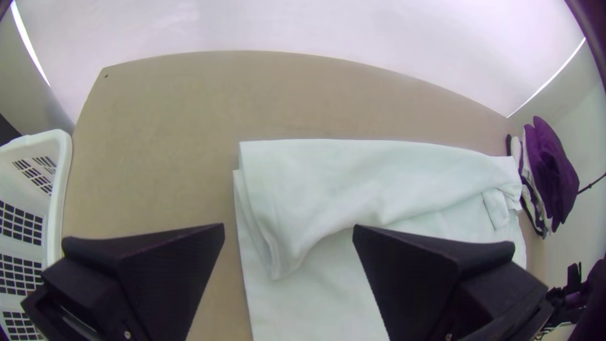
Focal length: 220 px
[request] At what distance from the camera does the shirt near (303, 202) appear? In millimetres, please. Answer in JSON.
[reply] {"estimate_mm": 184}
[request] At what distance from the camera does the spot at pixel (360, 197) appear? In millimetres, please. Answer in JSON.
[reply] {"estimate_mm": 212}
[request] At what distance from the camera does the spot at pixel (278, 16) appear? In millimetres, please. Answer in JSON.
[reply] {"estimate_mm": 351}
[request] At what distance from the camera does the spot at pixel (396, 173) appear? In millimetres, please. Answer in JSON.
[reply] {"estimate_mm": 238}
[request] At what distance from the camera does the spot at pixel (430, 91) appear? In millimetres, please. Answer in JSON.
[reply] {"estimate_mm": 347}
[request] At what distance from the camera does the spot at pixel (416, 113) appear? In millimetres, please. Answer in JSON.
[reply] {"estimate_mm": 307}
